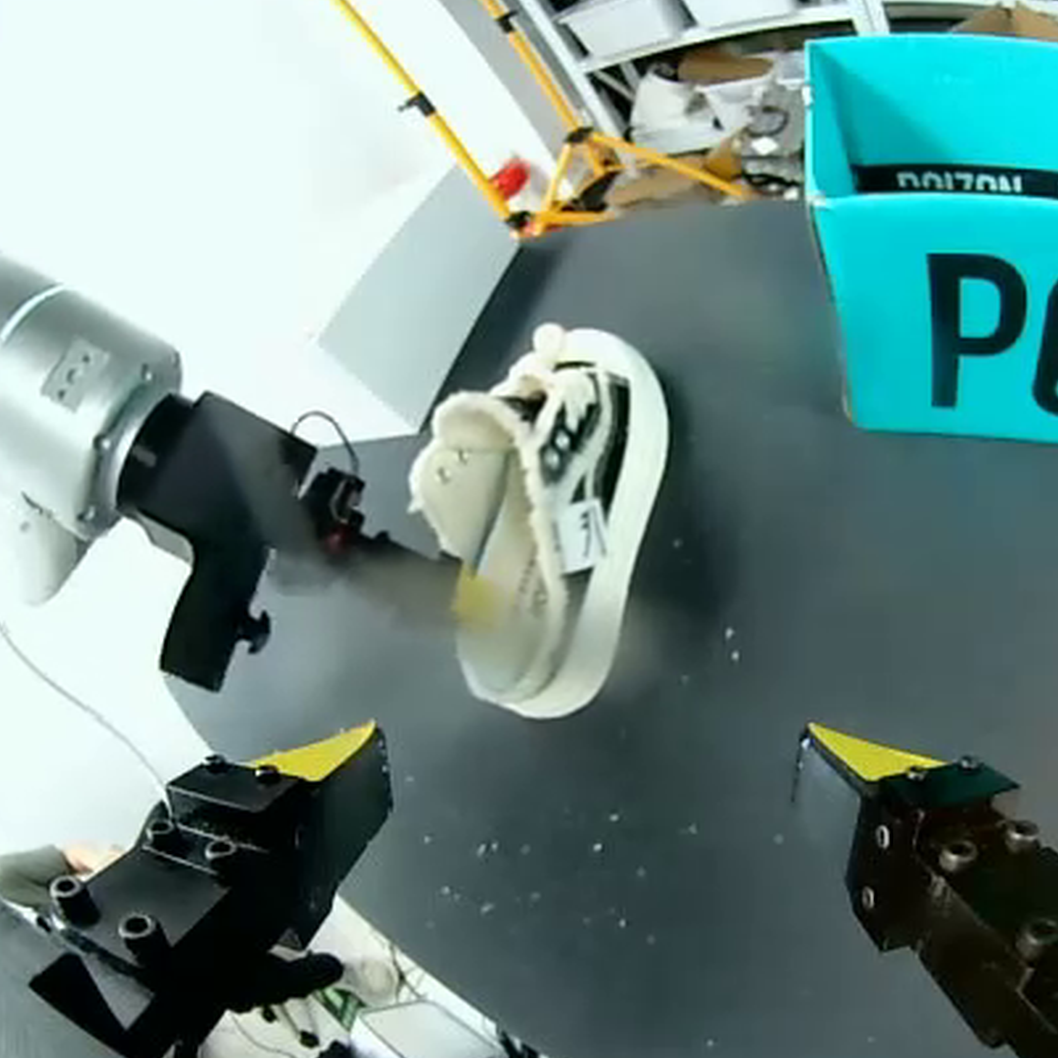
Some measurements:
How wide is the sneaker near (536, 476), so I know how far to open the claw (cm)?
Answer:
13.3 cm.
Tell me the distance between the sneaker near (536, 476) and the white label near (579, 521). Answer in cm.
Answer:
3.5 cm.
